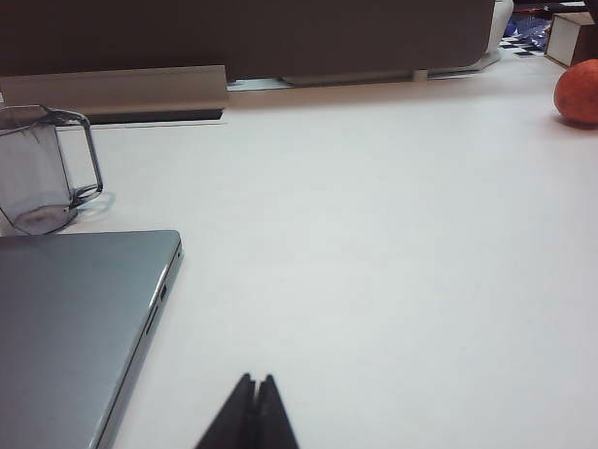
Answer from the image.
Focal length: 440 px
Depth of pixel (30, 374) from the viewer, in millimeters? 257 mm
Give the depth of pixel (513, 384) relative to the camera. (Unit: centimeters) 25.4 cm
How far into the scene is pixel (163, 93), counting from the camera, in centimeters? 71.7 cm
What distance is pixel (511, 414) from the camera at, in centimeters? 23.9 cm
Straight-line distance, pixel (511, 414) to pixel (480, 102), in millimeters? 512 mm
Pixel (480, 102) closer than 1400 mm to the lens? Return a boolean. True
